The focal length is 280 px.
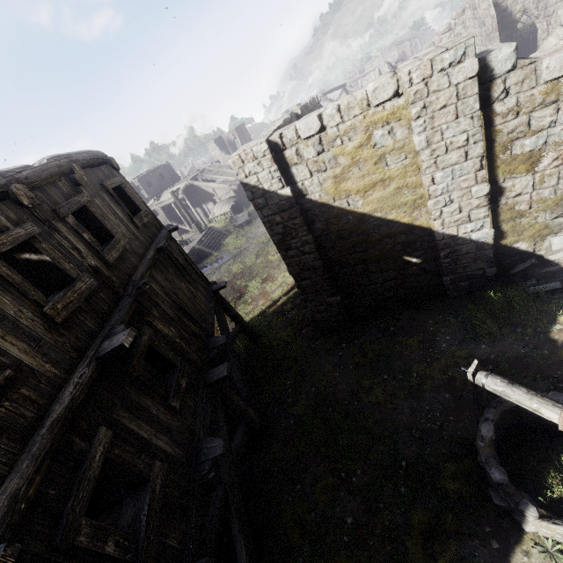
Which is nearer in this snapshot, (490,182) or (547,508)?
(547,508)

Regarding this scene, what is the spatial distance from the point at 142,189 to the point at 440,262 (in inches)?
1792

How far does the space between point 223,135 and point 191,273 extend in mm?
54526

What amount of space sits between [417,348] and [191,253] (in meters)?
21.9

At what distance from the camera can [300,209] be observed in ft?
28.6

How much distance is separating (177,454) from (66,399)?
2305 mm

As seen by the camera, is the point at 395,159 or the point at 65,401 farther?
the point at 395,159

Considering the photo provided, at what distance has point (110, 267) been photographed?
6180mm

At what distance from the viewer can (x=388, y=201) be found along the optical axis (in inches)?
313

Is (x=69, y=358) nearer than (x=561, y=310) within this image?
Yes

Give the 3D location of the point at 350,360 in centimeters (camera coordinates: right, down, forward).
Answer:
(241, 274, 980)

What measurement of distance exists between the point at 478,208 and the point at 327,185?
3.95m

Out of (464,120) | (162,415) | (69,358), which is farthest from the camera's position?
(464,120)

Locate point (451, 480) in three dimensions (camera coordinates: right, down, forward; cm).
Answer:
(322, 377, 533)

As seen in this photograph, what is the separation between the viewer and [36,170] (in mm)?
5508

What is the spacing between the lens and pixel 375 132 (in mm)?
7000

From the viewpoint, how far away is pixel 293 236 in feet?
29.9

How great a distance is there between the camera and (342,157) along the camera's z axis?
24.8 feet

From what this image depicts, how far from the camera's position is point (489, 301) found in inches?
315

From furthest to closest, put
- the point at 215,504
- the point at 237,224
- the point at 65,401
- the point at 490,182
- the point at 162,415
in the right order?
the point at 237,224, the point at 490,182, the point at 215,504, the point at 162,415, the point at 65,401

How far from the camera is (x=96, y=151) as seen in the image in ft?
26.9

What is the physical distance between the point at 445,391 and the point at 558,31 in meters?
11.9

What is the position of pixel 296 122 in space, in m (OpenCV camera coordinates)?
(0.40, -4.33, 7.67)
